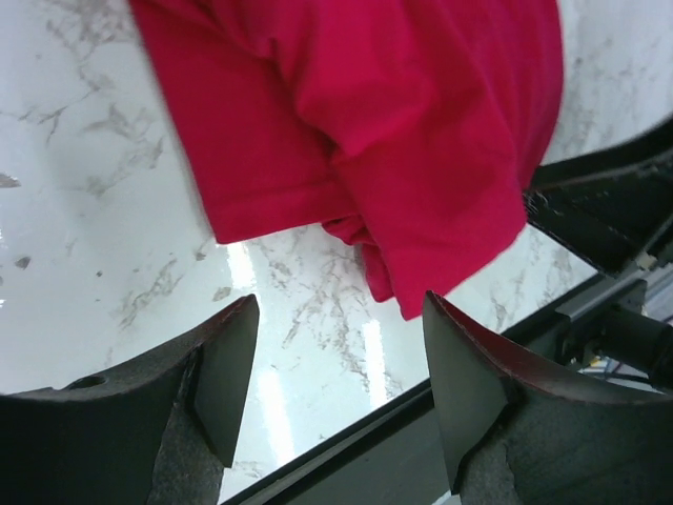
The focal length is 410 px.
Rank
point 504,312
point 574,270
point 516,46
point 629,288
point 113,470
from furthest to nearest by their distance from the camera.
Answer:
point 629,288
point 574,270
point 504,312
point 516,46
point 113,470

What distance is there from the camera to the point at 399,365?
0.318 metres

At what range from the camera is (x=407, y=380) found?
32.9 cm

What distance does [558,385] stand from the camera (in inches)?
2.91

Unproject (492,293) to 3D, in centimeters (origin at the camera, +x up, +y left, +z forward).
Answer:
(-3.4, -13.3, 36.3)

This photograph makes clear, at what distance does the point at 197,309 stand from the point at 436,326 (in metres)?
0.134

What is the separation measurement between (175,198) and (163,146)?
0.024 meters

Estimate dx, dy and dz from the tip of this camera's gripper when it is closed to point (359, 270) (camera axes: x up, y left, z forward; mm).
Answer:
(8, -13, 119)

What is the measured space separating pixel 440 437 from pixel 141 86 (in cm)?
35.4

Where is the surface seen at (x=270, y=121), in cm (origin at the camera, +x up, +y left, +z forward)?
(6.6, 3.5, 20.3)

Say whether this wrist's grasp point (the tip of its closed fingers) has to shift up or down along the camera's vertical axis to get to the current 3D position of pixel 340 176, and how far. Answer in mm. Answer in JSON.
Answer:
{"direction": "up", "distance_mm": 60}

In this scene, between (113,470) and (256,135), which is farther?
(256,135)

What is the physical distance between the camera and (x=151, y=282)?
0.649 feet

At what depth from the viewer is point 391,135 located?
222 mm

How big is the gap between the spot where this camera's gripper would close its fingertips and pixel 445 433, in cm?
5.5

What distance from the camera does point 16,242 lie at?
16.4 centimetres

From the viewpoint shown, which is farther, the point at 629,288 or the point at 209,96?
the point at 629,288

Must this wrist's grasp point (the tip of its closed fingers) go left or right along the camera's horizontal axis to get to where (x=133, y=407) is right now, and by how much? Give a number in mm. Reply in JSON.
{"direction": "left", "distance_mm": 31}

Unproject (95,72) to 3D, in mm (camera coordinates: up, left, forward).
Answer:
(73, 99, 163)

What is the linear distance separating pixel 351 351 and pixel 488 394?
0.674 feet

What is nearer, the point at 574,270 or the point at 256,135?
the point at 256,135

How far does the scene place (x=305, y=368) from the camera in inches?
10.48

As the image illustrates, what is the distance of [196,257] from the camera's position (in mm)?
206

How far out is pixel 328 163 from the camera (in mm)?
221

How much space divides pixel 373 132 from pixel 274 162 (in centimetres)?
5.3

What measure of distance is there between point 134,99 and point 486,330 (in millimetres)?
165

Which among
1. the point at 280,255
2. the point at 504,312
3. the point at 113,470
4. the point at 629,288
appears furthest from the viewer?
the point at 629,288
